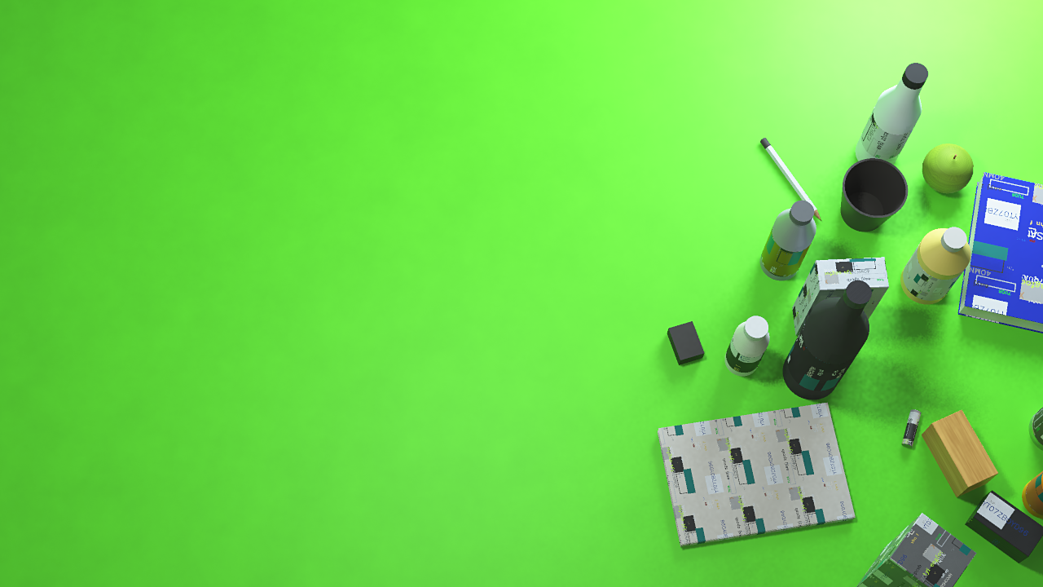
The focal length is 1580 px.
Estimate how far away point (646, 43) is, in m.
2.315
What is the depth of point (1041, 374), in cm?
214.0
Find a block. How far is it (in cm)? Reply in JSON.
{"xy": [685, 342], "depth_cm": 212.5}
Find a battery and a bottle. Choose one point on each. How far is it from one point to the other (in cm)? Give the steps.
Battery: at (911, 428), depth ≈ 209.4 cm
Bottle: at (828, 343), depth ≈ 194.0 cm
Gap across the image ≈ 18.2 cm
Depth gap = 209.4 − 194.0 = 15.4 cm
Total distance = √(gap across the image² + depth gap²) = √(18.2² + 15.4²) = 23.8 cm
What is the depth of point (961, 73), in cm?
230.5
